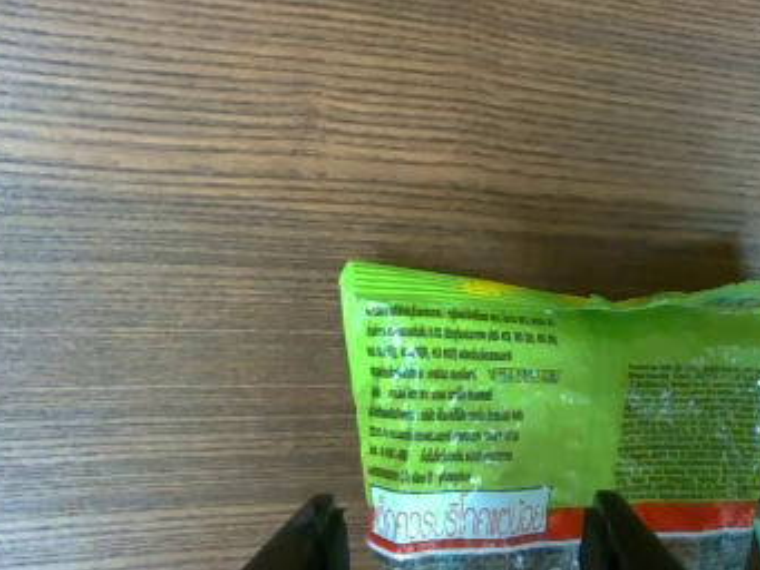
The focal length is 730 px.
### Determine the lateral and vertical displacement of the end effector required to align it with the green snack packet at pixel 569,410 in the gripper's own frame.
Right: 2.6 cm, then down: 3.9 cm.

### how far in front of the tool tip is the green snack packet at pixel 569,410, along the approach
8.0 cm.

